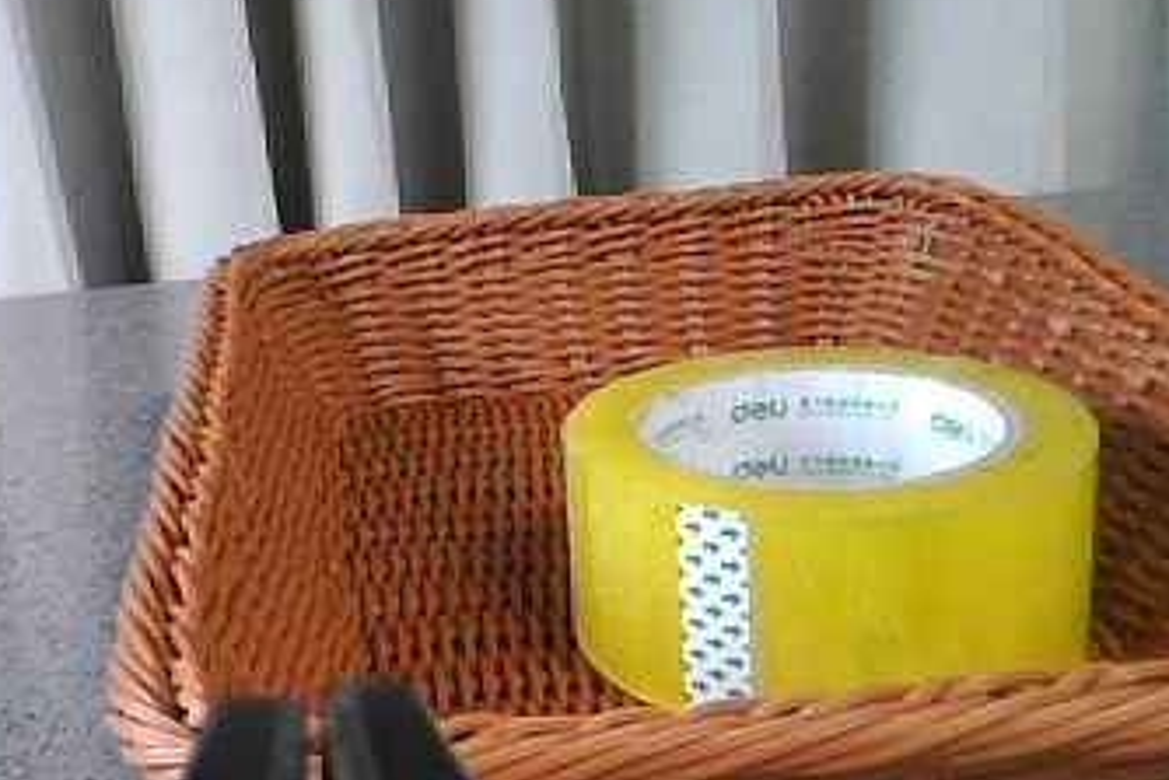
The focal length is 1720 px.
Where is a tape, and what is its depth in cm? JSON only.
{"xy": [799, 519], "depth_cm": 32.4}
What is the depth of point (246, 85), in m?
0.754
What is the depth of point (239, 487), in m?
0.375
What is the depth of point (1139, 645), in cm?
36.5
